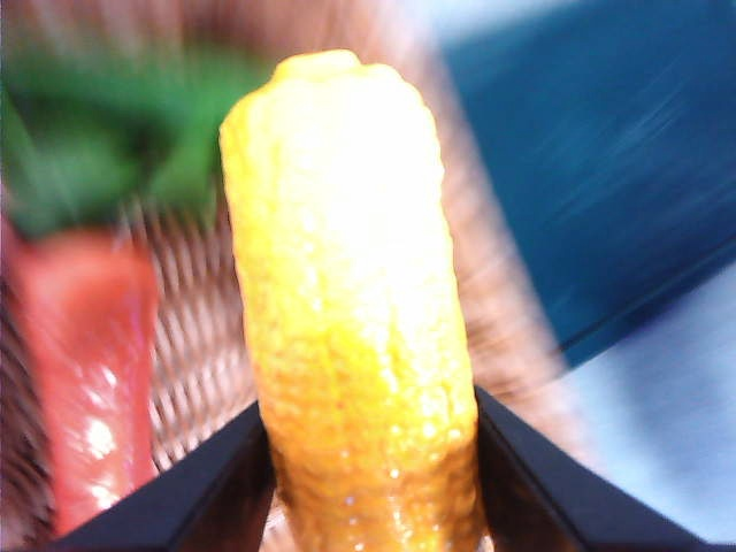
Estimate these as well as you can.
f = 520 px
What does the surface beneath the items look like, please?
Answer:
It appears to be a brown, woven surface, like wicker.
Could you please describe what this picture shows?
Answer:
A yellow corn cob, possibly a toy, is seen close up between dark gripper fingers, with a blurry background that includes a shiny red object, something green and a dark blue item.
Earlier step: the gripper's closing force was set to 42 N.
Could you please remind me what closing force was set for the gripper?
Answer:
The closing force was set to 42 N.
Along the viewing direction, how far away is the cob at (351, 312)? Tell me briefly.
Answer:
8.5 cm.
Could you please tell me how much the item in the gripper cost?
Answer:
I'm sorry, but its price can't be told from the photo.
